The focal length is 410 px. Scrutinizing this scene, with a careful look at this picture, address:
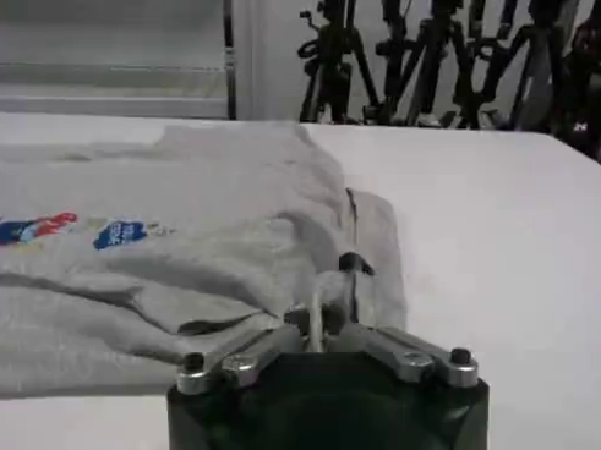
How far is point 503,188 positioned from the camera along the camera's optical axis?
396mm

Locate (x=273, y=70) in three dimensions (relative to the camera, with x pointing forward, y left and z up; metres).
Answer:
(1.393, 0.092, 0.527)

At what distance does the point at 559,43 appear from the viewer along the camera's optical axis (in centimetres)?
101.9

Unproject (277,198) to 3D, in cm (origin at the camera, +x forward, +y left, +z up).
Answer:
(35.1, 2.0, 2.3)

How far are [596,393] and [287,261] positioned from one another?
18.0 cm

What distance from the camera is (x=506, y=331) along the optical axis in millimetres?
226

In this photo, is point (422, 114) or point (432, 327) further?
point (422, 114)

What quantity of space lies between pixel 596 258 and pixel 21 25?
148.4cm

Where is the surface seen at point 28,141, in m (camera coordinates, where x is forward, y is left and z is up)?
(0.483, 0.323, 0.099)

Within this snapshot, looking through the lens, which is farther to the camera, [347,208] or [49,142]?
[49,142]

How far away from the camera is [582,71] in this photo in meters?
0.982

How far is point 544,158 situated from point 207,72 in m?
0.989

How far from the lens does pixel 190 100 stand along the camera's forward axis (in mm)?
927

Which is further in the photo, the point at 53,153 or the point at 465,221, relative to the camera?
the point at 53,153

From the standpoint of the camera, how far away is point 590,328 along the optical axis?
9.03 inches

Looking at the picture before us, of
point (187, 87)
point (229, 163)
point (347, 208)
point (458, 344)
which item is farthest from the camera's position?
point (187, 87)

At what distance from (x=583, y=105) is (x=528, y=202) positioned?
3.021 ft

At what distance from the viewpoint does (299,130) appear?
530mm

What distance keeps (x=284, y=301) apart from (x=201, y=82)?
1008mm

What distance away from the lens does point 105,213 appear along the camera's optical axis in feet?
1.094

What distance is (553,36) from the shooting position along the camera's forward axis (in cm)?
101.8

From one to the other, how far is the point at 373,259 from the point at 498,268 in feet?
0.291

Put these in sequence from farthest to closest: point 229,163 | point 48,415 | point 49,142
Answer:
1. point 49,142
2. point 229,163
3. point 48,415
